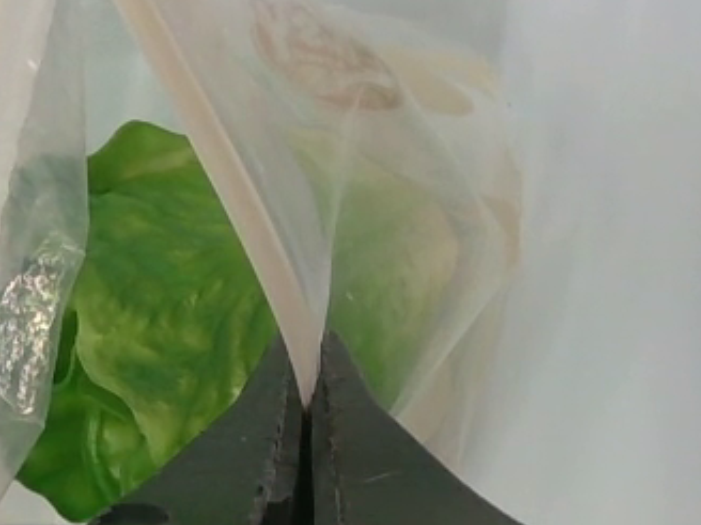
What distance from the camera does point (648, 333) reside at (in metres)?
0.33

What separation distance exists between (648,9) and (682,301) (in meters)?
0.12

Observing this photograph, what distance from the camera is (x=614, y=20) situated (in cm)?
35.4

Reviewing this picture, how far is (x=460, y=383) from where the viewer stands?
13.45 inches

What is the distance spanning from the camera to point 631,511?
325mm

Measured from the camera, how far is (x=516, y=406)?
0.34 meters

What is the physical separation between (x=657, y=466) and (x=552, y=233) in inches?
3.93

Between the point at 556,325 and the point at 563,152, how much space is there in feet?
0.23

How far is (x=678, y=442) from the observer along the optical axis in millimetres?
324

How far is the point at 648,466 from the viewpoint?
0.33 m

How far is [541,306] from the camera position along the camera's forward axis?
342 mm

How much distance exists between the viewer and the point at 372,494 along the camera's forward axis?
0.269ft

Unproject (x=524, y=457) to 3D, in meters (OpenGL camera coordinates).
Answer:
(0.069, -0.079, -0.336)

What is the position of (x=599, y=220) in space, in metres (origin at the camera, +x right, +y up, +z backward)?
(0.098, 0.016, -0.342)

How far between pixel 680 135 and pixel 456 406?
0.14 m

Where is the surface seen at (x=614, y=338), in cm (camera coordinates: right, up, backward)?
(10.3, -3.1, -33.4)
